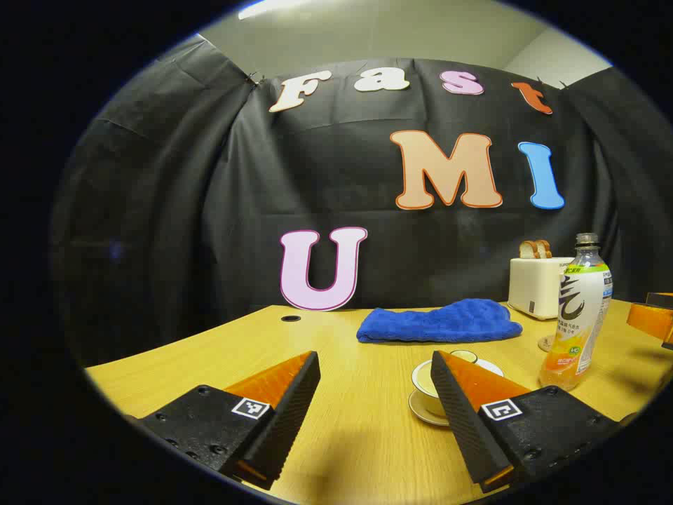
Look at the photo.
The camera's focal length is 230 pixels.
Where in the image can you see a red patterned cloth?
I can't tell, because I don't see any red patterned cloth.

Where in the image can you see the white toaster?
(536, 286)

Locate the folded blue cloth and estimate the distance from the camera (metres).
(440, 322), 0.381 m

